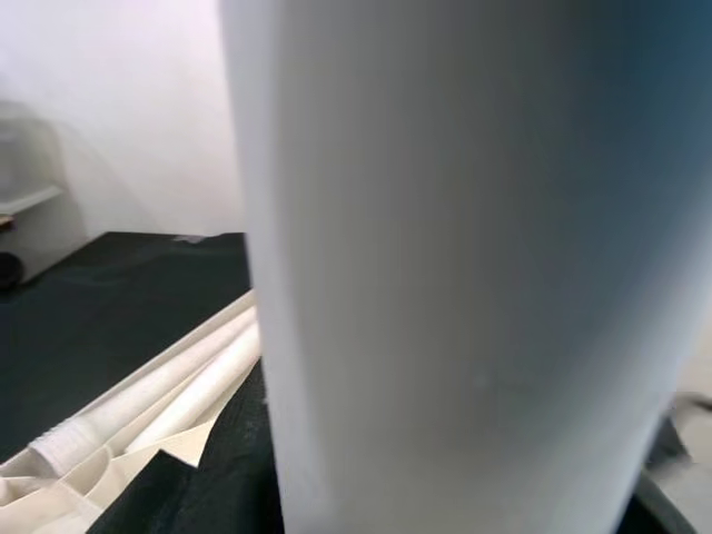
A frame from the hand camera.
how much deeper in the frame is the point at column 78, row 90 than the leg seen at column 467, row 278 27.3in
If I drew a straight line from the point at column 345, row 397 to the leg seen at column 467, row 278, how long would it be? 0.9in
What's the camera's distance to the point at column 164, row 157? 29.9in
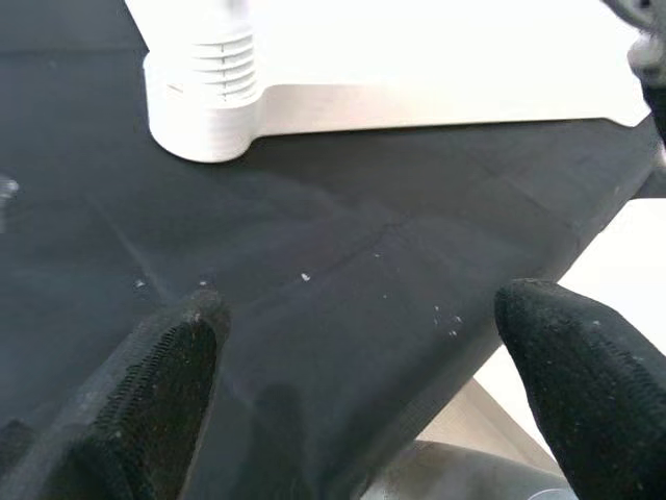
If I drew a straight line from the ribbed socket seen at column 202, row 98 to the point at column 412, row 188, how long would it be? 5.7in
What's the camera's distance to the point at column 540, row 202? 13.1in
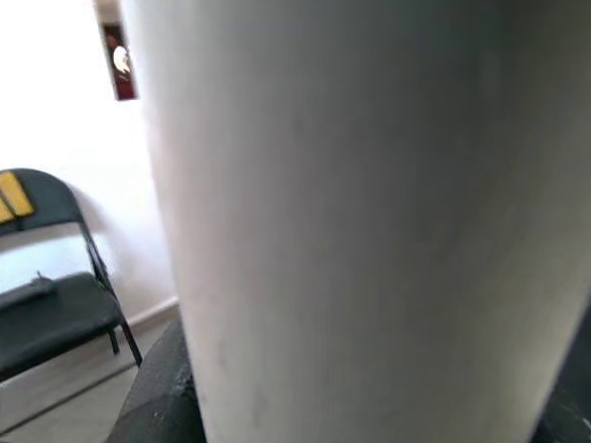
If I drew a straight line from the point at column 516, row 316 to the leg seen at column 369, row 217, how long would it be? 1.0in
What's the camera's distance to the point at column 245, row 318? 2.1in
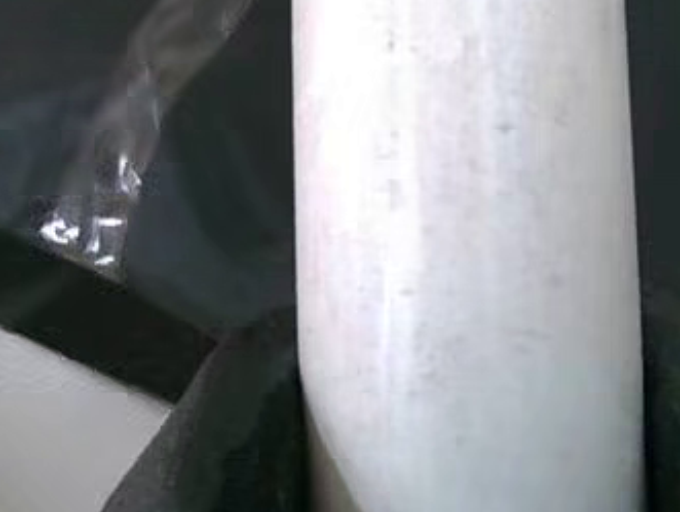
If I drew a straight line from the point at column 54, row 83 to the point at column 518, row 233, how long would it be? 15.3in
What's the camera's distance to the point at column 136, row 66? 15.0in
